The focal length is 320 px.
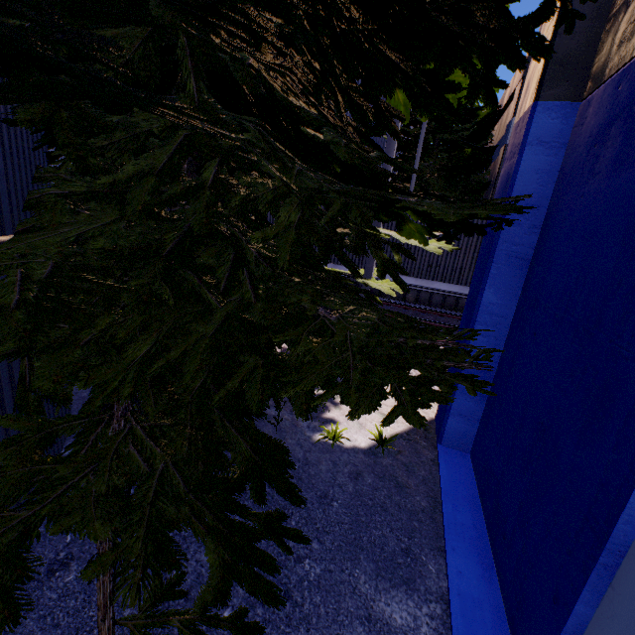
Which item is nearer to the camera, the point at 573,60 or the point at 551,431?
the point at 551,431

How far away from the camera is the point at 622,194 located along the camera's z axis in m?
2.56

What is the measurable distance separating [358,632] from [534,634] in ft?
4.53

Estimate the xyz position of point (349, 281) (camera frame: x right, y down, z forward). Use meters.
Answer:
(0.60, -0.67, 5.86)

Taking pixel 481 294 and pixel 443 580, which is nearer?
pixel 443 580

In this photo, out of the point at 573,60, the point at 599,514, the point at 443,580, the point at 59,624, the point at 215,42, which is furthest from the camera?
the point at 573,60

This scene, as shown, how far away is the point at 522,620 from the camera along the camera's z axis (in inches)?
105

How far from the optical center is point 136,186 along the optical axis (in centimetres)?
250

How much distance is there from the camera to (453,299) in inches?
451

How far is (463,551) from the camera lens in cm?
353

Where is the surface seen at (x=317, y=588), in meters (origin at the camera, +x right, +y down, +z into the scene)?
(0.00, 2.57, 3.01)

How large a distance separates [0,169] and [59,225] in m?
0.55

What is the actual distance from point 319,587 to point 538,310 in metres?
3.75

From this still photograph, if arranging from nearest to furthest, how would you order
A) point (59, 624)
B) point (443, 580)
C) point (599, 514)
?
point (599, 514) → point (59, 624) → point (443, 580)

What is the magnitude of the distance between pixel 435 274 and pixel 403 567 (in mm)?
9822

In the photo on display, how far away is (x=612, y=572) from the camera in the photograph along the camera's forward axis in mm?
1985

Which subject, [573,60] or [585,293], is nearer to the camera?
[585,293]

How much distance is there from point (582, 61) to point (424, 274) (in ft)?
26.8

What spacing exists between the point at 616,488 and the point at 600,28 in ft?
15.8

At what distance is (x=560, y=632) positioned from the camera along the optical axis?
220 cm

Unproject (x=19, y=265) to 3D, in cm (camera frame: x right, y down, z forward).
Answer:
(-178, -31, 190)

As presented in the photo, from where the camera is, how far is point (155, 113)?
84.7 inches

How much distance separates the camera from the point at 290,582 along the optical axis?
3029 mm
